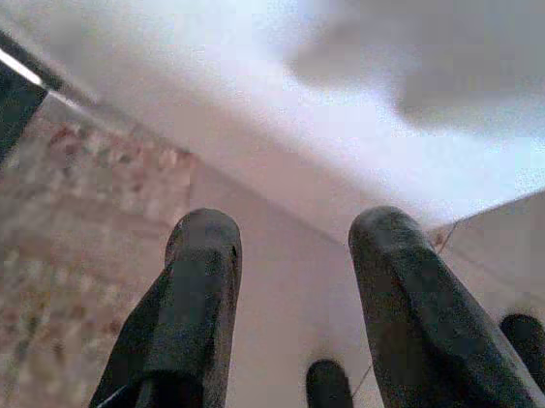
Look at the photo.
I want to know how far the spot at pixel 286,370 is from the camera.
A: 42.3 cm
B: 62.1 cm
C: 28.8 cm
B
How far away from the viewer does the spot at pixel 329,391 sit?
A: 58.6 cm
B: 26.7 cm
A
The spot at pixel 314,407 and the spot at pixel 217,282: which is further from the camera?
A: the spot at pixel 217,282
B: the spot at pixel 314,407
B
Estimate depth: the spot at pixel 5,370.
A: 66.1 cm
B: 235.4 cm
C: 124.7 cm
A
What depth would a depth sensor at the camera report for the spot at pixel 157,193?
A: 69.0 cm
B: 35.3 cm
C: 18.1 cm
A
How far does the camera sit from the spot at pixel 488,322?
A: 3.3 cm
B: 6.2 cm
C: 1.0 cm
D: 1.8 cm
B
